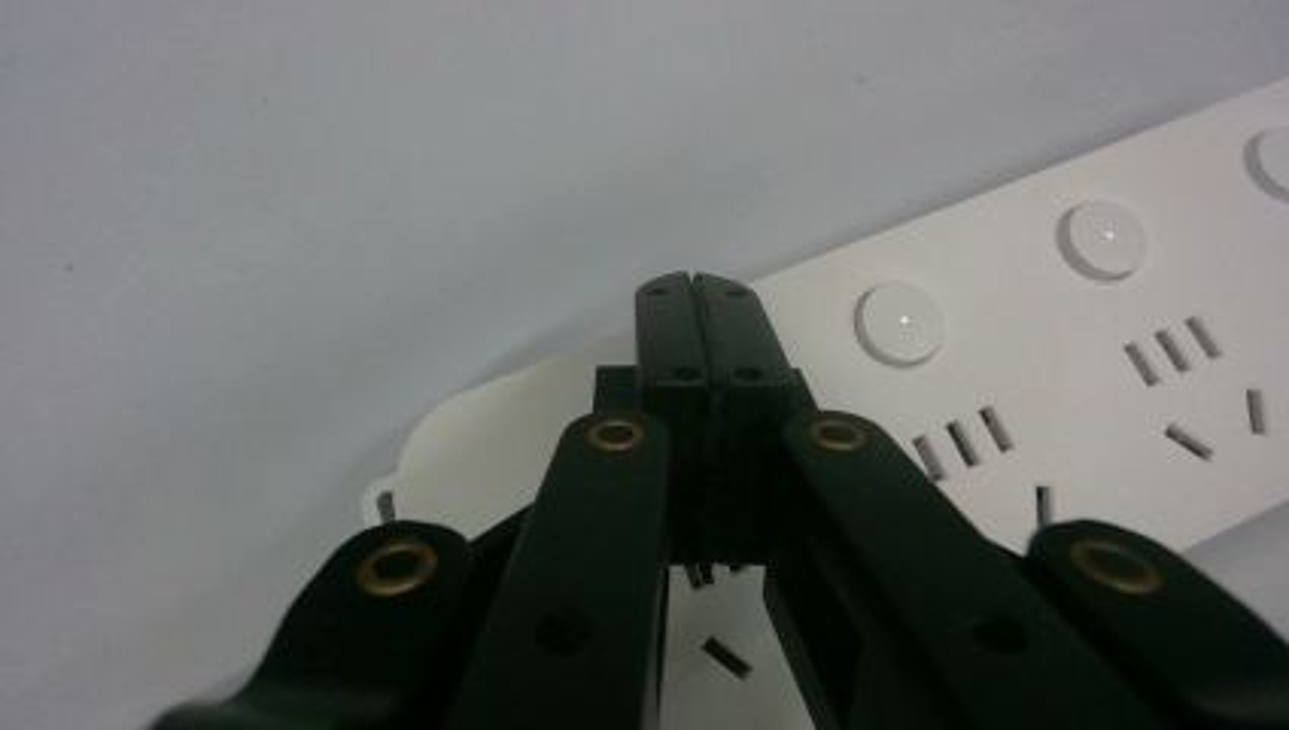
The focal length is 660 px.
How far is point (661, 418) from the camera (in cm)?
8.3
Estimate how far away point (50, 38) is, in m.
0.17
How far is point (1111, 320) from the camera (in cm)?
11.7
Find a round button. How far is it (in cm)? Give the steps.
Location: (901, 323)
Edges: (867, 293), (932, 358)
Size in the image = √((932 − 867)² + (358 − 293)²) = 92 px
Actual size ≈ 1.6 cm
Distance from the camera = focal length × actual size / size in the image = 660 × 1.6 / 92 = 11.5 cm
